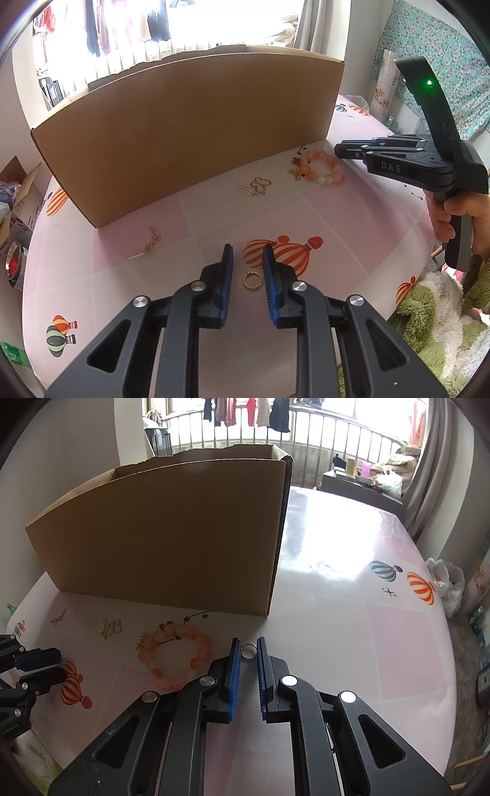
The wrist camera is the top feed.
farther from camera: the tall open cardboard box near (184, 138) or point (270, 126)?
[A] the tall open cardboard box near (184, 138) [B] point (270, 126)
B

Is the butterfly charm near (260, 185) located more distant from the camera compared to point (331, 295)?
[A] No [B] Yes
B

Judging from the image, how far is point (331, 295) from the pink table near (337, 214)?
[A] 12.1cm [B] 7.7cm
B

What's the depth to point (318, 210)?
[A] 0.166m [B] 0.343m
A

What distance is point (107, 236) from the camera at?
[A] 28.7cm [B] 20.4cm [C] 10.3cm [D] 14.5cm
D

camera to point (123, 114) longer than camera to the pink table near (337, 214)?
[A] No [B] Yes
A

